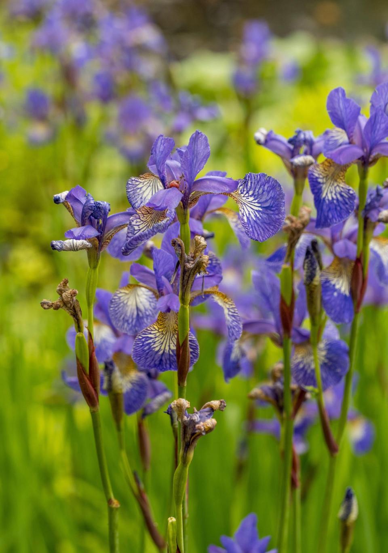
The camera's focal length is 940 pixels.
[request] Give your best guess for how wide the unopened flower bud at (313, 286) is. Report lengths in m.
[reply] 0.007
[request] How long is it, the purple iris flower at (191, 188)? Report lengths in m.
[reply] 0.066
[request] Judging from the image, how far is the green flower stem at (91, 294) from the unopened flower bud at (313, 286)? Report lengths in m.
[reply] 0.110
